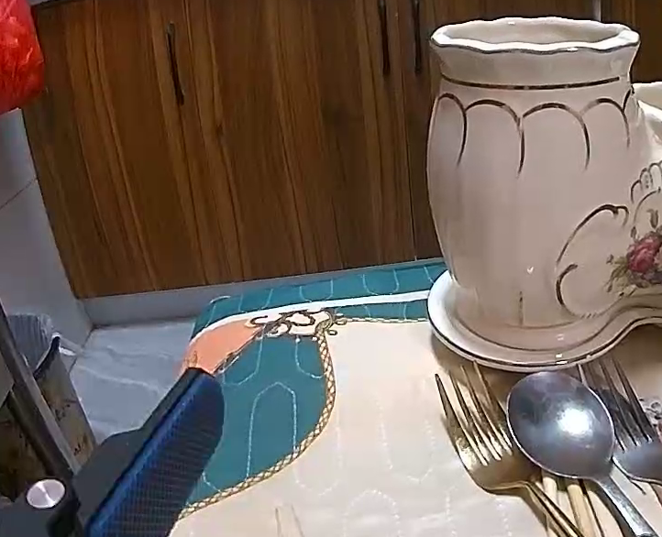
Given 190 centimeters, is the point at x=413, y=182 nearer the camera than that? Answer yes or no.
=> Yes
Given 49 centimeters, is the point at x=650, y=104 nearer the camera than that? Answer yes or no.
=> Yes
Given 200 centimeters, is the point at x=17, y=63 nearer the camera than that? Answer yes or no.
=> Yes
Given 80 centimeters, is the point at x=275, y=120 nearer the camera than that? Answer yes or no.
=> No
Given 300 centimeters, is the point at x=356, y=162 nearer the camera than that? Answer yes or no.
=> Yes
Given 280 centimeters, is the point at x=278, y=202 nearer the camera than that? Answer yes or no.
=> Yes
